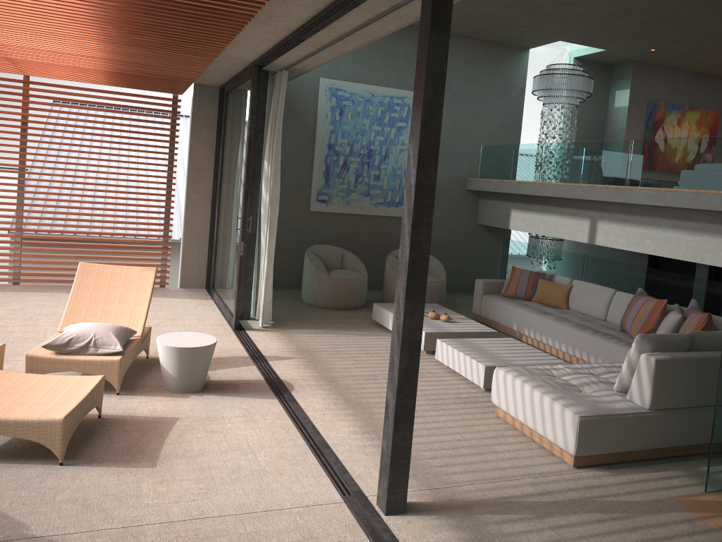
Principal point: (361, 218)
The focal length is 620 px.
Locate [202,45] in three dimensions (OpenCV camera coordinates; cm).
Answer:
(-130, -142, 512)

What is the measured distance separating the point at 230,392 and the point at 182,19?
2.87 m

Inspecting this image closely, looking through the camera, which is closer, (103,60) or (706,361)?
(706,361)

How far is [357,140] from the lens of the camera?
984 centimetres

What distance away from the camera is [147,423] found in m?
4.29

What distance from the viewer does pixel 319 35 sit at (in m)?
5.25

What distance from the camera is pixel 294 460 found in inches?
154

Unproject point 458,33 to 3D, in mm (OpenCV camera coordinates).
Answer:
(1600, -3030, 10206)

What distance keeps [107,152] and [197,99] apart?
20.9 feet

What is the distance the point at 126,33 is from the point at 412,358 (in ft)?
11.3

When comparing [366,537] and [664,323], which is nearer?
[366,537]

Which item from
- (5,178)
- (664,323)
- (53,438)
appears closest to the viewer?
(53,438)

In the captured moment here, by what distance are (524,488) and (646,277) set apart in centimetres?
500

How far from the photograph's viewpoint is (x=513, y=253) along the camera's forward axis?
10.6 meters

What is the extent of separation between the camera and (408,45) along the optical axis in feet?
33.0

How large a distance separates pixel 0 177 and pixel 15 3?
473 centimetres

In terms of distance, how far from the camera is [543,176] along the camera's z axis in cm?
903

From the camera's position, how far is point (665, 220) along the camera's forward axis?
708cm

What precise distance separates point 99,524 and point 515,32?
29.2 feet

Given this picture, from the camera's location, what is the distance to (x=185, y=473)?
143 inches

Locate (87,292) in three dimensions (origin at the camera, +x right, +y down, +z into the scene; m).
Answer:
(-2.43, 0.66, 5.55)

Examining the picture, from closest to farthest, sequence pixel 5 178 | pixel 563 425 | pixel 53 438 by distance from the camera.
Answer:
pixel 53 438
pixel 563 425
pixel 5 178

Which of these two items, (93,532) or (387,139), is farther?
(387,139)
